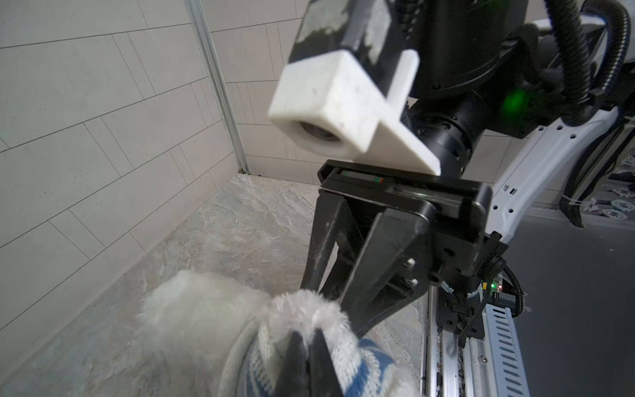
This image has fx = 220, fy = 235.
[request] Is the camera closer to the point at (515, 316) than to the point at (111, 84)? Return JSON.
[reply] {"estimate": true}
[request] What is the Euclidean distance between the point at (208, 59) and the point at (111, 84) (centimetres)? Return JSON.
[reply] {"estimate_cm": 30.2}
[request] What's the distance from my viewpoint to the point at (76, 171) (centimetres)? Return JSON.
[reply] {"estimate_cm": 49.4}
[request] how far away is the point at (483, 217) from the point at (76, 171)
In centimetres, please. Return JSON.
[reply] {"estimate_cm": 71.9}
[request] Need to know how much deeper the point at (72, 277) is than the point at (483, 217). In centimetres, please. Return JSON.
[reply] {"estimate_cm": 41.0}
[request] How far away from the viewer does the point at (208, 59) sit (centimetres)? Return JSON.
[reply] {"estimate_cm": 71.9}
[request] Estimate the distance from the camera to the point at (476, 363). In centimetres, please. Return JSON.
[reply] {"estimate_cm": 36.0}
